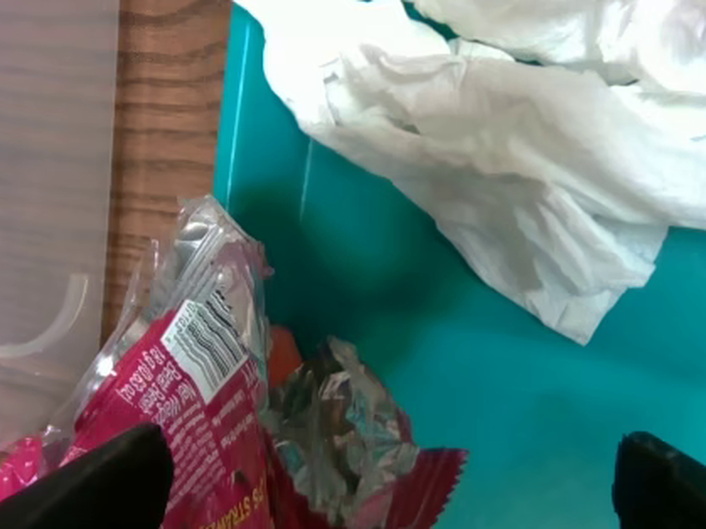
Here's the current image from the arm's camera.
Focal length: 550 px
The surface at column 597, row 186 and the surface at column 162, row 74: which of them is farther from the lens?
The surface at column 162, row 74 is the farther one.
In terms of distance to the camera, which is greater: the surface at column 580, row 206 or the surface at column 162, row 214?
The farther one is the surface at column 162, row 214.
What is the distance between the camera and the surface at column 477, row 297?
12.5 centimeters from the camera.
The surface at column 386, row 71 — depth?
The depth is 9.7 centimeters.
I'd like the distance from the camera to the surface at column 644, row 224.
Its depth is about 8.7 centimeters.
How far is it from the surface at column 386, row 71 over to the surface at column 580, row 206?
Around 4.1 centimeters.
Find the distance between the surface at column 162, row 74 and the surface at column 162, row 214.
The distance is about 3.6 centimeters.
